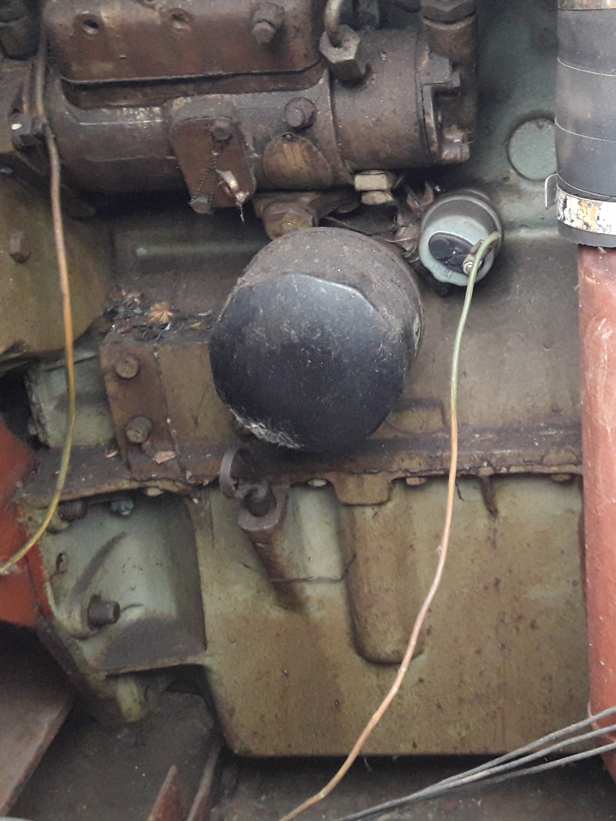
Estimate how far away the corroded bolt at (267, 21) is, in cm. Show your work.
Edge pixels: (266, 2), (266, 46)
Physical span ≈ 2.0 cm
Apparent span = 46 - 2 = 44 px
Focal length ≈ 1170 px
Depth = focal length × physical span / apparent span = 1170 × 2.0 / 44 = 53.2 cm
